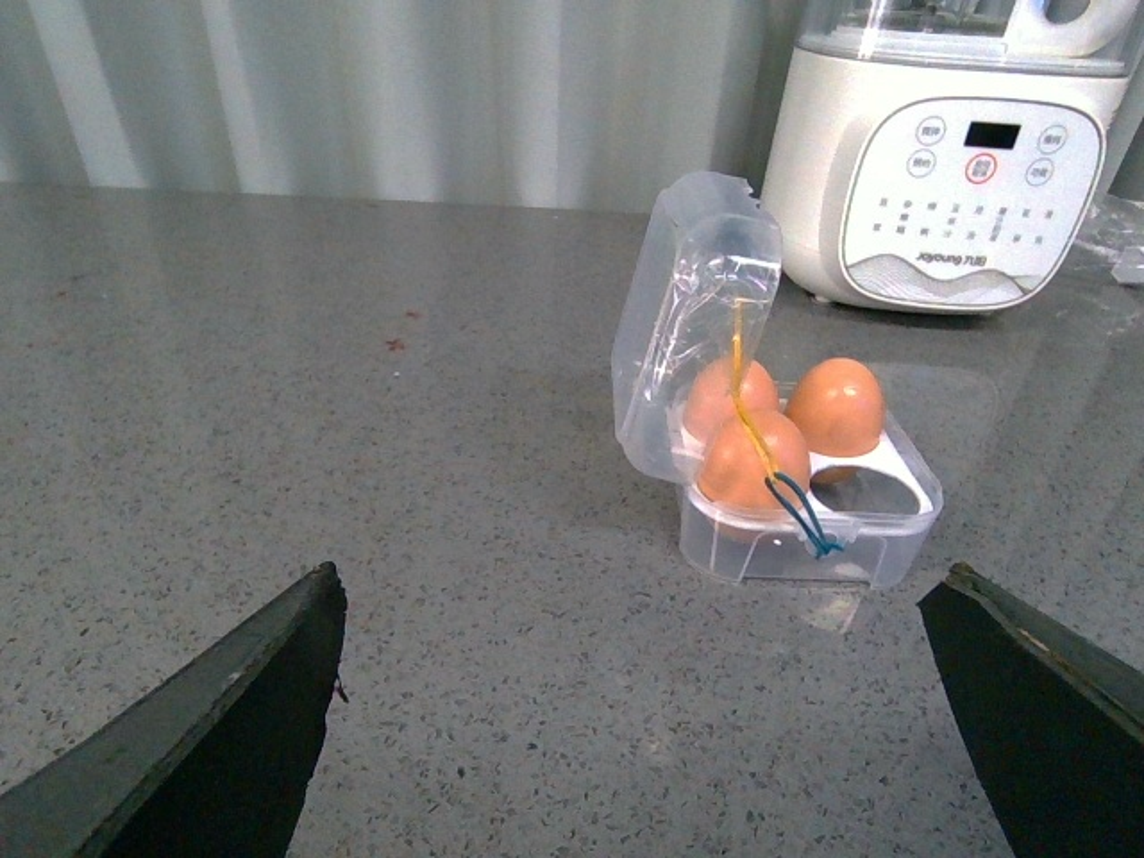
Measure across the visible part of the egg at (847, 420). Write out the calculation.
True size ≈ 4.2 cm
Edge pixels: (811, 368), (869, 450)
Size in pixels = √((869 − 811)² + (450 − 368)²) = 100 px
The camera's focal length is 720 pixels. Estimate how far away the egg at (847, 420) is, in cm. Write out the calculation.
Depth = focal length × true size ÷ size in pixels = 720 × 4.2 ÷ 100 = 30.2 cm
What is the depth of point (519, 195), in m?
0.742
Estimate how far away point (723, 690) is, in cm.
23.5
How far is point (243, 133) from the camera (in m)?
0.722
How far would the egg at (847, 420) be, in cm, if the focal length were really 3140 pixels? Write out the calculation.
Depth = focal length × true size ÷ size in pixels = 3140 × 4.2 ÷ 100 = 131.9 cm
